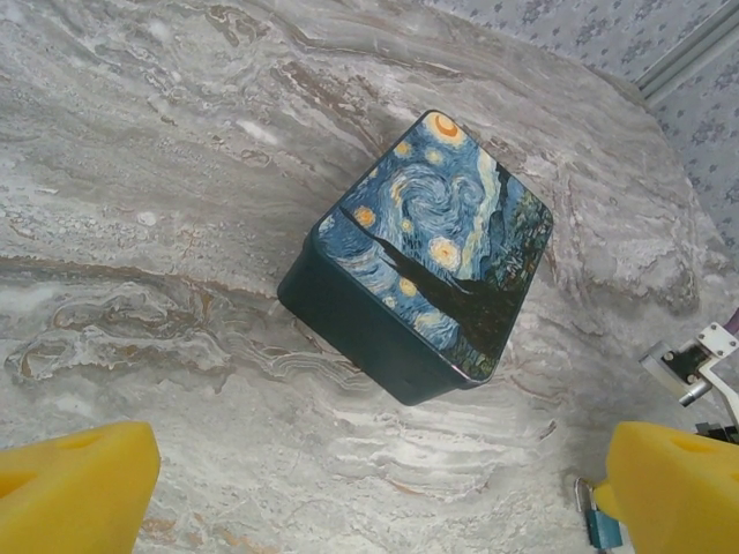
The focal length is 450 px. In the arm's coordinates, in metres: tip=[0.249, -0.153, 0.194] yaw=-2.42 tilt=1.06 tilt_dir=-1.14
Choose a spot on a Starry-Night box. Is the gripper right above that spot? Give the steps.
Starry-Night box: pixel (433, 248)
Going straight down, the gripper lands at: (222, 505)
Gap right in the picture: about 0.087 m
Gap up in the picture: about 0.138 m
Picture right, in the arm's axes = (cos(yaw), sin(yaw)) = (cos(-2.42), sin(-2.42)) = (-0.751, -0.661)
Picture up, in the arm's axes = (-sin(yaw), cos(yaw)) = (0.661, -0.751)
Move = gap right * picture right + gap up * picture up = 0.087 * (-0.751, -0.661) + 0.138 * (0.661, -0.751) = (0.026, -0.161) m
Target = tip + move = (0.249, -0.153) + (0.026, -0.161) = (0.275, -0.314) m
Distance to move = sqrt(0.026^2 + (-0.161)^2) = 0.163 m
Lined up (within 0.02 m)? 0.163 >= 0.02, so no
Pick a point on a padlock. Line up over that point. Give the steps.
Padlock: pixel (599, 529)
Going straight down, the gripper lands at: (222, 505)
Gap right in the picture: about 0.258 m
Gap up in the picture: about -0.008 m
Picture right, in the arm's axes = (cos(yaw), sin(yaw)) = (cos(-2.42), sin(-2.42)) = (-0.751, -0.661)
Picture up, in the arm's axes = (-sin(yaw), cos(yaw)) = (0.661, -0.751)
Move = gap right * picture right + gap up * picture up = 0.258 * (-0.751, -0.661) + (-0.008) * (0.661, -0.751) = (-0.199, -0.165) m
Target = tip + move = (0.249, -0.153) + (-0.199, -0.165) = (0.050, -0.318) m
Distance to move = sqrt((-0.199)^2 + (-0.165)^2) = 0.259 m
Lined up to begin with (within 0.02 m)? 0.259 >= 0.02, so no
